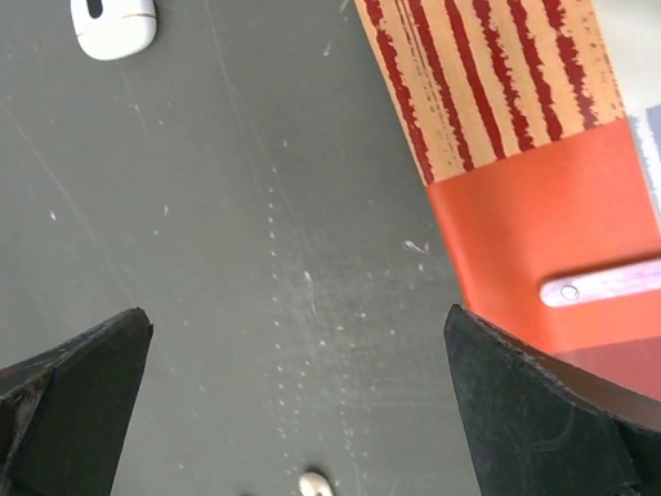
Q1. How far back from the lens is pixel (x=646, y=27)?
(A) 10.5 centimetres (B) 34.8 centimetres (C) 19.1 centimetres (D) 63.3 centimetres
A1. C

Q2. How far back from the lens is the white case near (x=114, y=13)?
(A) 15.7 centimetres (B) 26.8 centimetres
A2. B

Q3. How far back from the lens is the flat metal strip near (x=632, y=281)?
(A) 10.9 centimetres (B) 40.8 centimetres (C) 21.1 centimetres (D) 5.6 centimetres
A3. C

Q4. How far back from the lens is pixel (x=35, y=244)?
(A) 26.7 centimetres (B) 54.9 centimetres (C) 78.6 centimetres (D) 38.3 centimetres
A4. D

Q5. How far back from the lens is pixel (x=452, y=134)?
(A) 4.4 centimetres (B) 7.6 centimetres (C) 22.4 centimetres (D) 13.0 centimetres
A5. C

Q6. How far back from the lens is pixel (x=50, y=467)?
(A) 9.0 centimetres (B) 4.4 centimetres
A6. A

